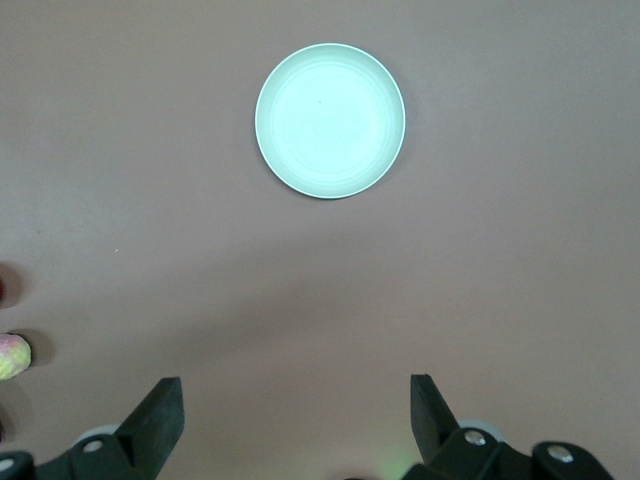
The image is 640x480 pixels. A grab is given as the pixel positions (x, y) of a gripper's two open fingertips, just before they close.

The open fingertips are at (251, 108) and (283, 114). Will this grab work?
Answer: Yes

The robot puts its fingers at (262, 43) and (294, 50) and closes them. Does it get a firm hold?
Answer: No

